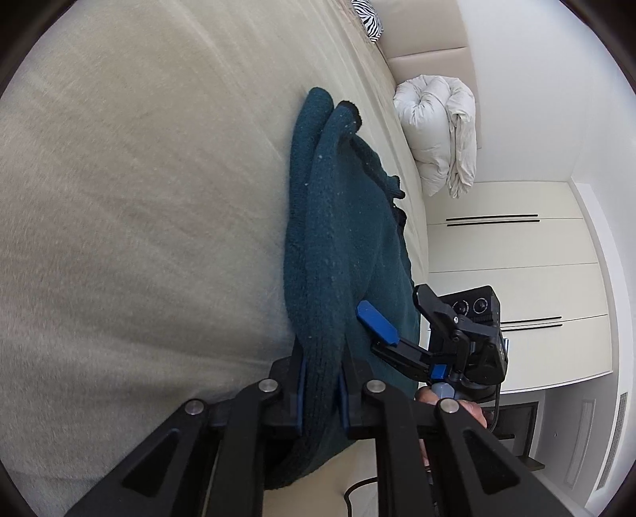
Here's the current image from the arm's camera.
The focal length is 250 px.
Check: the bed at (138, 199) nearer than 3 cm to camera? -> no
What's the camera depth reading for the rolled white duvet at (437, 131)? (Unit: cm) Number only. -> 87.0
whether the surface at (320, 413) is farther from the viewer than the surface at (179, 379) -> yes
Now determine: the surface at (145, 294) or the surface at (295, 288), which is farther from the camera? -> surface at (295, 288)
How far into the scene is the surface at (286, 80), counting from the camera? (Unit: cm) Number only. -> 12.1
